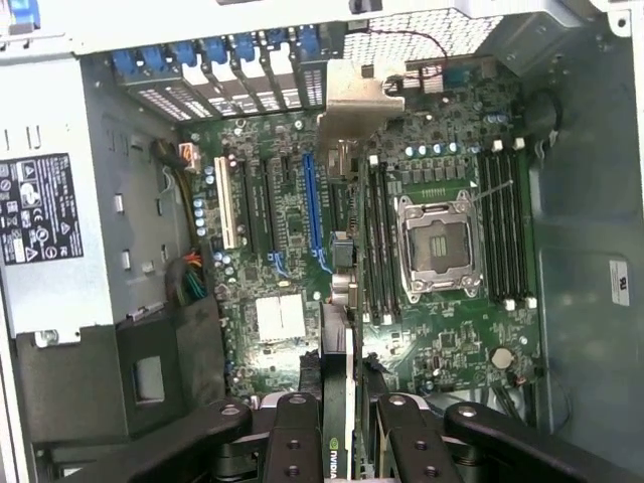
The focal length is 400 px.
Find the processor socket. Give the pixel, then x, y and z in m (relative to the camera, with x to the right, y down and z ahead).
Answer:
(439, 242), at (0.112, -0.004, 0.376)

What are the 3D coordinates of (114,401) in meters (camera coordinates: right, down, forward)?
(-0.128, 0.096, 0.242)

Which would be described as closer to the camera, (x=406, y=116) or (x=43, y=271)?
(x=43, y=271)

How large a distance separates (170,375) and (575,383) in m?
0.324

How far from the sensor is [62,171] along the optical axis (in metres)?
0.239

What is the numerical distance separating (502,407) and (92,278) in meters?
0.385

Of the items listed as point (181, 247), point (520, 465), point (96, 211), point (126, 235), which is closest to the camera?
point (520, 465)

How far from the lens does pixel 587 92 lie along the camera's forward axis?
0.274m

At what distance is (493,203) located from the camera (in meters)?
0.373

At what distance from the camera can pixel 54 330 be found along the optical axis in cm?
24.3

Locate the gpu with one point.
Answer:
[336,449]

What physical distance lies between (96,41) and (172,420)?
0.243 meters

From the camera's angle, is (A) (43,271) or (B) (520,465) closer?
(B) (520,465)

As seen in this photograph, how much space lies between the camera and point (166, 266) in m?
0.328

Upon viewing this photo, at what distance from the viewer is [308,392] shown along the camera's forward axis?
0.367 ft

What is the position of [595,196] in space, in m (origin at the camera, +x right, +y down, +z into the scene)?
(0.194, -0.035, 0.278)

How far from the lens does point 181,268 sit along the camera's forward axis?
33.1 cm

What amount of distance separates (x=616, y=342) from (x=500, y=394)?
0.152m

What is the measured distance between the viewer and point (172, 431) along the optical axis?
9.1cm
